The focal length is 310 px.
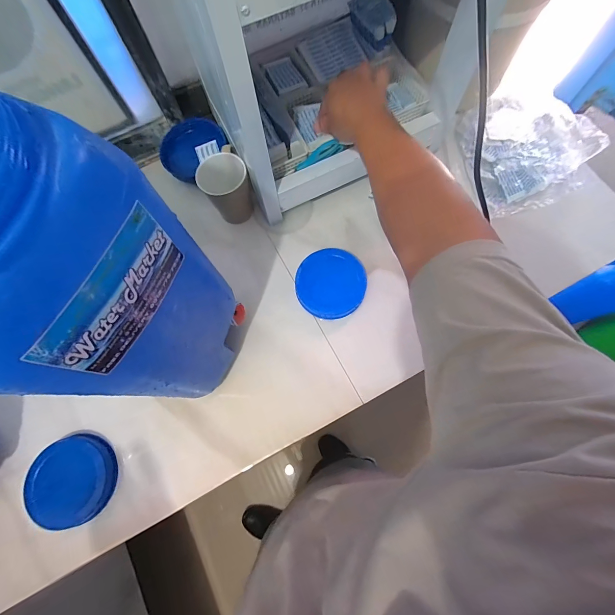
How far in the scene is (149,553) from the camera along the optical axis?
2.912 ft

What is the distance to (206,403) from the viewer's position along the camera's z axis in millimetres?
495

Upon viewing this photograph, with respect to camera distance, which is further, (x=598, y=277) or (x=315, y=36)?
(x=598, y=277)

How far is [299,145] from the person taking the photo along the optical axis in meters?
0.51

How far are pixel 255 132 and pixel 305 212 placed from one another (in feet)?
0.70

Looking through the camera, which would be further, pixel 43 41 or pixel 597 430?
pixel 43 41

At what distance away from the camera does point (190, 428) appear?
0.48m

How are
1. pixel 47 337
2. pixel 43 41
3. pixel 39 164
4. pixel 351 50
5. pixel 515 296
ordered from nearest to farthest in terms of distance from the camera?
pixel 39 164, pixel 47 337, pixel 515 296, pixel 43 41, pixel 351 50

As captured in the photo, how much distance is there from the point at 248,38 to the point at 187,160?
0.791 ft

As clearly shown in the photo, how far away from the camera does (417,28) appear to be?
0.55 metres

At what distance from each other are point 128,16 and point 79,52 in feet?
0.30

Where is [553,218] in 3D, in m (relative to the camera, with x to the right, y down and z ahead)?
(0.457, -0.166, 0.578)

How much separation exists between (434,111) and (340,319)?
1.259 ft

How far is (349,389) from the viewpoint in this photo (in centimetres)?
49.0

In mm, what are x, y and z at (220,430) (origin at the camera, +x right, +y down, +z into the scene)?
(-136, 191, 485)

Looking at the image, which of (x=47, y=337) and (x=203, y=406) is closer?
(x=47, y=337)

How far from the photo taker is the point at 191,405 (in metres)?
0.49

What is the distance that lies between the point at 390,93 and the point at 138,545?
126.0cm

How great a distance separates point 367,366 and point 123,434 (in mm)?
396

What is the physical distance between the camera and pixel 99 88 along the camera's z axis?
501 mm

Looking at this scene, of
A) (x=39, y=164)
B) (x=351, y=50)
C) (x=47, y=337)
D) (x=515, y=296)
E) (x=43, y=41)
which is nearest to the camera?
(x=39, y=164)

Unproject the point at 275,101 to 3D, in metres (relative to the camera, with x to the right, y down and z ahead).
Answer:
(-0.056, -0.355, 0.535)

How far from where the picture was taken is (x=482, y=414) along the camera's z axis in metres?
0.19
